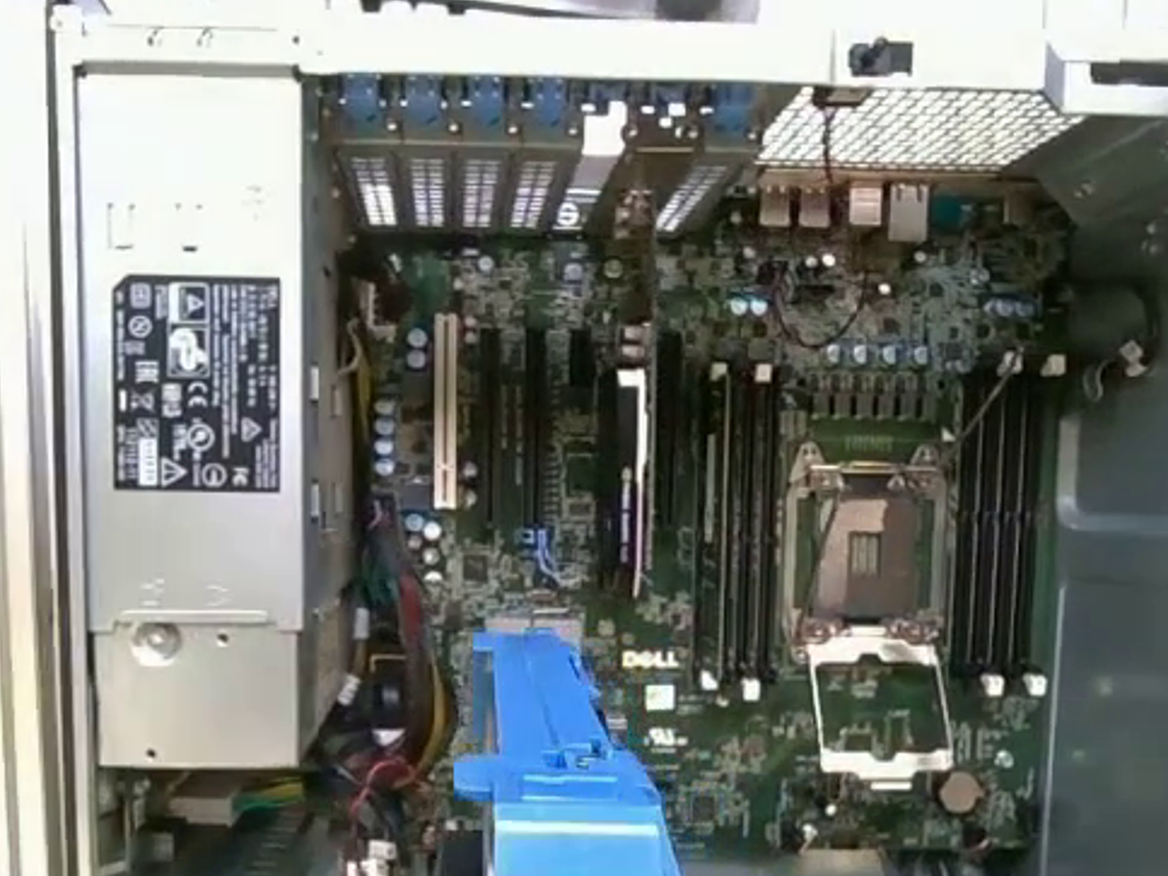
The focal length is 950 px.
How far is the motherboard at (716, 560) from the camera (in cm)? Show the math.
Real size ≈ 29.5 cm
Edge pixels: (716, 223), (716, 855)
Apparent size = 855 - 223 = 632 px
Depth = focal length * real size / apparent size = 950 * 29.5 / 632 = 44.3 cm
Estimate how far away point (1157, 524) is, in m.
0.384
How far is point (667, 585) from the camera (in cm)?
44.0
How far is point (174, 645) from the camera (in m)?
0.292
